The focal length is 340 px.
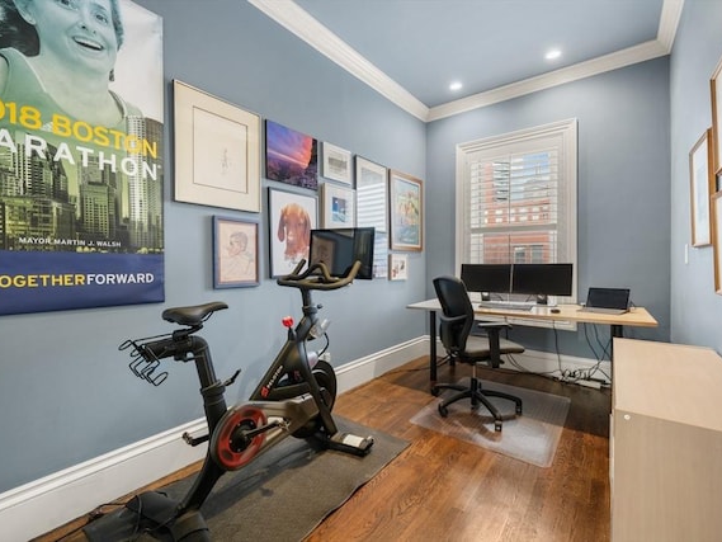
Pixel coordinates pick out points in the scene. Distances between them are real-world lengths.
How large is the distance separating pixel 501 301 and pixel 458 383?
0.91 metres

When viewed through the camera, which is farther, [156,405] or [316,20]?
[316,20]

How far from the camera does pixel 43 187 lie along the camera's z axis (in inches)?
55.3

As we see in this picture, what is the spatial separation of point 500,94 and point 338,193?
2147 mm

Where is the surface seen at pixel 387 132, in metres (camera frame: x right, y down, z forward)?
(0.27, -1.43, 3.52)

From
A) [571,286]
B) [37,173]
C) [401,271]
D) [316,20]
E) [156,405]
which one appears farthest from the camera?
[401,271]

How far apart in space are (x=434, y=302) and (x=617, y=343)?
1719mm

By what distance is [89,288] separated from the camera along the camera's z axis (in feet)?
4.97

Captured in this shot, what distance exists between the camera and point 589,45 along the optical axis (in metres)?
2.90

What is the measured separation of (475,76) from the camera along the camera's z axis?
11.0 ft

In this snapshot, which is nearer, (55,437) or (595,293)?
(55,437)

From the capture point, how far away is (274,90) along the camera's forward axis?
7.76 feet

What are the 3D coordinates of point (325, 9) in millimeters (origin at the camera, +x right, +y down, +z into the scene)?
(-258, -1878, 2428)

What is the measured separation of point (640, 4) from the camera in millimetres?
2452

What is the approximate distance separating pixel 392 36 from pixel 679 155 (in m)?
2.32

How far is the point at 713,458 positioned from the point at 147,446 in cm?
225

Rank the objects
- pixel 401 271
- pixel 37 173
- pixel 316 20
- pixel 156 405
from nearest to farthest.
pixel 37 173
pixel 156 405
pixel 316 20
pixel 401 271

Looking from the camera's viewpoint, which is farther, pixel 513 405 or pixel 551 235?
pixel 551 235

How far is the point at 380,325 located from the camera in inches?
133

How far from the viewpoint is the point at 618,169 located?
3.08 m

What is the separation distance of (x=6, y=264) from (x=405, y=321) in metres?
3.18

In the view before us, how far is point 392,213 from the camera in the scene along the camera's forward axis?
3569 millimetres

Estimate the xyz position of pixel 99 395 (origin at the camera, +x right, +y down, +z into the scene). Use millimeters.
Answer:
(-1244, 591, 1571)
